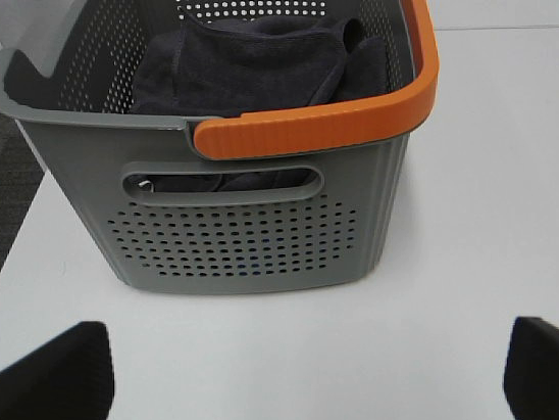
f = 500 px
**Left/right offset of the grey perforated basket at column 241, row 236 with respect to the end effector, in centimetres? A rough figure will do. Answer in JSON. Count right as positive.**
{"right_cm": -4}

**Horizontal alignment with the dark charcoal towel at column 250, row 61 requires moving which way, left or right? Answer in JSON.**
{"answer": "left"}

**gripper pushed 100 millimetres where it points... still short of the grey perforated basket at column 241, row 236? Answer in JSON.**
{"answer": true}

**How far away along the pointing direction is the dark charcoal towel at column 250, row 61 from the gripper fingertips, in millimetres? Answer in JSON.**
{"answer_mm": 358}

